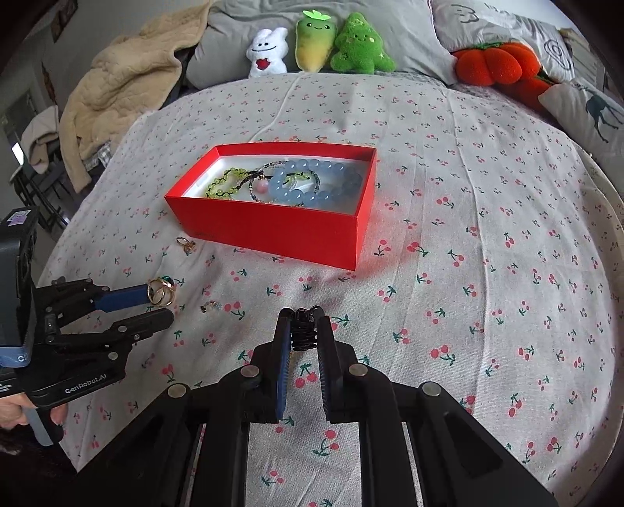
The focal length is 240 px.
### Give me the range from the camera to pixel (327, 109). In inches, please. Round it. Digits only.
13

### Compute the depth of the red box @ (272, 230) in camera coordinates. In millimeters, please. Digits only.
179

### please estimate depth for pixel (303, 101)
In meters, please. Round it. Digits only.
0.36

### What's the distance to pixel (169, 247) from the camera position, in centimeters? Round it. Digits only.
23

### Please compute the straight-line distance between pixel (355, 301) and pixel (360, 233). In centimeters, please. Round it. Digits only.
5

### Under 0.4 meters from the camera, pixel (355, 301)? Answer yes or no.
yes

